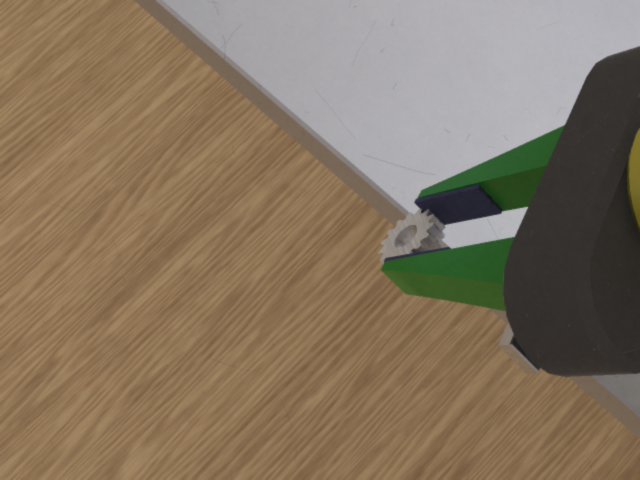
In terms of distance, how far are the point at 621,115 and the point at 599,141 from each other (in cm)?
1.1

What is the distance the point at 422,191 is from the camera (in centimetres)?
46.7

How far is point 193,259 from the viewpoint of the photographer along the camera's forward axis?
134.2 centimetres

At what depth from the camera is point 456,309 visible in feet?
4.320

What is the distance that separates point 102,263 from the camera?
52.81 inches

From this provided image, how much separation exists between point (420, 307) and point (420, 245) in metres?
0.877

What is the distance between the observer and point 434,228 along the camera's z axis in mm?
453

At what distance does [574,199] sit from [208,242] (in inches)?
40.11

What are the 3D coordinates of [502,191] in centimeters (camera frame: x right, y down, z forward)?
(7.1, -1.9, 43.7)

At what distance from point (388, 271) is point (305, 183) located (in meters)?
0.935

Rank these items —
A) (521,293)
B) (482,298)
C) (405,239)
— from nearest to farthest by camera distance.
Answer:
(521,293)
(482,298)
(405,239)

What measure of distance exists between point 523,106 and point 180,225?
82.0cm

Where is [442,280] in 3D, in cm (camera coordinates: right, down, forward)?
(4.5, 1.5, 41.7)

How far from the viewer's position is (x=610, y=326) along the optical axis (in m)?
0.337

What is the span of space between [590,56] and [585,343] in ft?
0.968

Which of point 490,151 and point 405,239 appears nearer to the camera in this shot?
point 405,239

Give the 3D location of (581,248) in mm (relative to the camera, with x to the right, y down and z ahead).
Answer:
(78, 3, 337)

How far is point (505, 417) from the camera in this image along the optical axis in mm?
1272

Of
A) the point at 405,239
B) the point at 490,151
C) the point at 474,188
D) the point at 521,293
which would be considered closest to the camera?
the point at 521,293

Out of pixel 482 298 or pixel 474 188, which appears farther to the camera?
pixel 474 188

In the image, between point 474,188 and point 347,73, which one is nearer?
point 474,188

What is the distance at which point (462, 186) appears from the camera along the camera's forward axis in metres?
0.446

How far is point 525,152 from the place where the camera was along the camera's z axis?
0.428 metres
